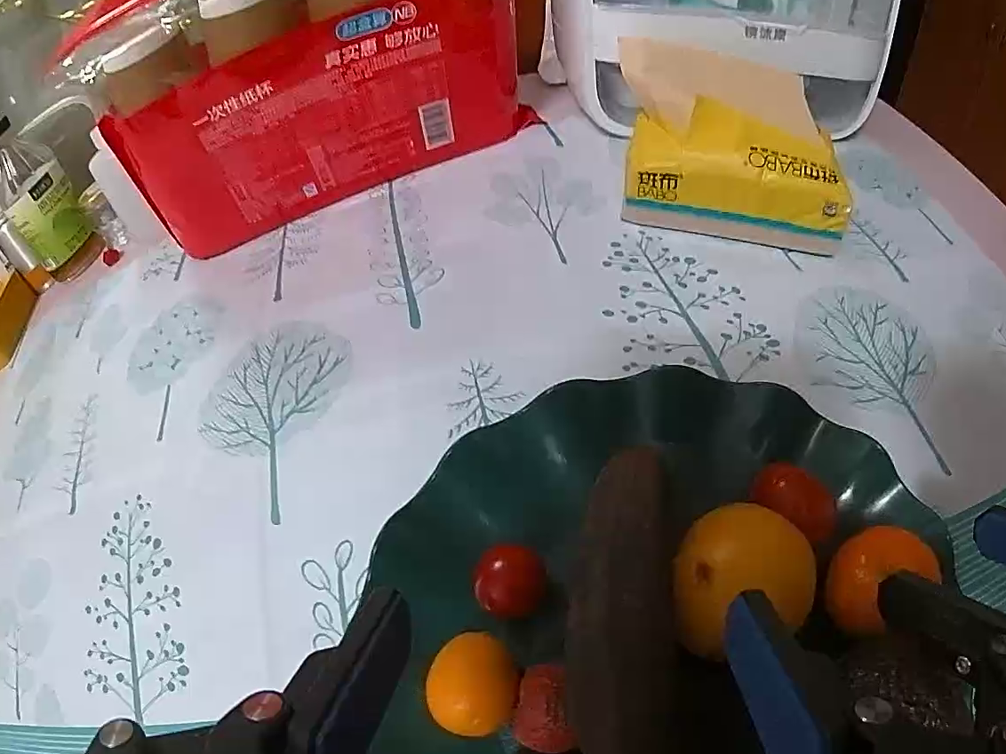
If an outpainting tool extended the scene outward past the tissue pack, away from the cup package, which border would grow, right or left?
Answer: Right
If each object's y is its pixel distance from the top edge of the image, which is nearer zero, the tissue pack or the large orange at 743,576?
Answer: The tissue pack
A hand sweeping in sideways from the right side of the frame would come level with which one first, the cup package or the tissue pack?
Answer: The tissue pack
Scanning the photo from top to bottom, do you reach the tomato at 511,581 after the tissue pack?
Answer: Yes
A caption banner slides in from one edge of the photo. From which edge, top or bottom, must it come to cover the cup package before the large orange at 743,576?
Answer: Top
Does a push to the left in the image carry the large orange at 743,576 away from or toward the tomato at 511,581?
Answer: Toward
